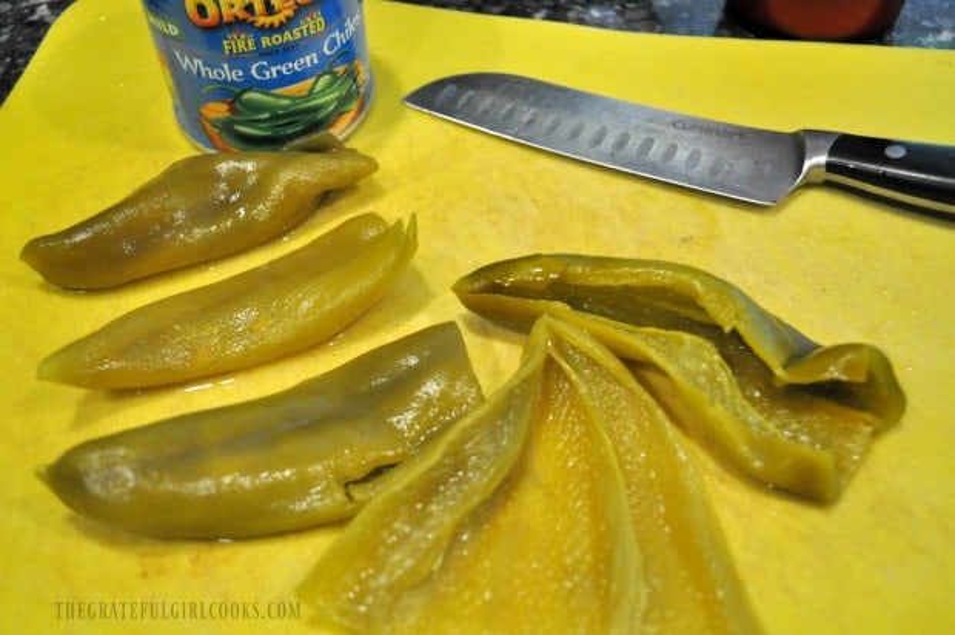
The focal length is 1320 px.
**Question:** How far is point (102, 396) from where the picture was taken?
Options: 9 in | 5 in | 22 in | 14 in
**Answer:** 14 in

**Question:** Say the depth of the green chile pepper @ (713, 359).
Options: 13 in | 23 in
**Answer:** 13 in

**Question:** What distance is point (803, 486) from the camera at?
Options: 7 in | 13 in | 4 in | 2 in
**Answer:** 13 in

**Question:** depth of point (863, 493)
Options: 7 in | 4 in | 13 in | 2 in
**Answer:** 13 in

**Question:** does the camera sit more than 7.7 in from point (800, 372)
Options: Yes | No
**Answer:** Yes

